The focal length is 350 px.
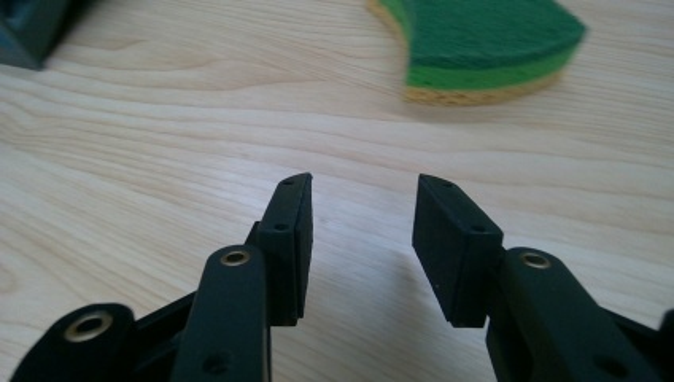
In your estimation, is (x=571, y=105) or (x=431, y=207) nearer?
(x=431, y=207)

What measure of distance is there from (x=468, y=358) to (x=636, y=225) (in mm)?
82

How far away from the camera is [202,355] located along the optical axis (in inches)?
1.84

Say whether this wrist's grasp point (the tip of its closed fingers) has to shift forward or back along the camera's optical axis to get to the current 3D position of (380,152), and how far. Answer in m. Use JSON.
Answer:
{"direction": "forward", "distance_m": 0.033}

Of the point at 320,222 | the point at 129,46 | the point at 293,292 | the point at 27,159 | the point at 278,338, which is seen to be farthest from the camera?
the point at 129,46

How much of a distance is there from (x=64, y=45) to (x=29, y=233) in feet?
0.399

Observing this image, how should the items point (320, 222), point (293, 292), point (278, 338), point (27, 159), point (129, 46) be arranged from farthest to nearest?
point (129, 46), point (27, 159), point (320, 222), point (278, 338), point (293, 292)

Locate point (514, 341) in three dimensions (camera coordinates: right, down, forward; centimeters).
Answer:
(3.3, 2.8, 6.3)

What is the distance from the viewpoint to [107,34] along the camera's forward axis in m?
0.198

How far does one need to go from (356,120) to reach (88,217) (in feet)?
0.381

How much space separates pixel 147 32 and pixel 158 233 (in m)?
0.133

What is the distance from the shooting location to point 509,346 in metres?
0.064

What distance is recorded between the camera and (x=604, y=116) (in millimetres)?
152

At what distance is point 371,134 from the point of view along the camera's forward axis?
0.151 metres

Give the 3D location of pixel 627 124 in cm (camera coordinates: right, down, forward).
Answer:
(12.7, -2.9, 14.9)

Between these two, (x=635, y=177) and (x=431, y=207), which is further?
(x=635, y=177)

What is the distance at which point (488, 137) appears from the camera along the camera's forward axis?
0.148 m

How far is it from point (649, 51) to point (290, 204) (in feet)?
0.679

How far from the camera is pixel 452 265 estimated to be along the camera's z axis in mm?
77

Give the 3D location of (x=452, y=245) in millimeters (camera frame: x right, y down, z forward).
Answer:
(26, 12, 77)

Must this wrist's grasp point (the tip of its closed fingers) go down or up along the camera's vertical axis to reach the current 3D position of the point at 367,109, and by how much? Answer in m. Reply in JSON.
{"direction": "up", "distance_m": 0.044}

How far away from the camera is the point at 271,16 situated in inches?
7.92

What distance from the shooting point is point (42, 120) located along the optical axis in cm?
16.2

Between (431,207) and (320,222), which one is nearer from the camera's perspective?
(431,207)

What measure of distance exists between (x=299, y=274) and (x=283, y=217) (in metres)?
0.013

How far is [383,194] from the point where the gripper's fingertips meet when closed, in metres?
0.025

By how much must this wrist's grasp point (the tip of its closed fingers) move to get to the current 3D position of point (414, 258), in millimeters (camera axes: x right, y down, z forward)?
(18, 17, 8)
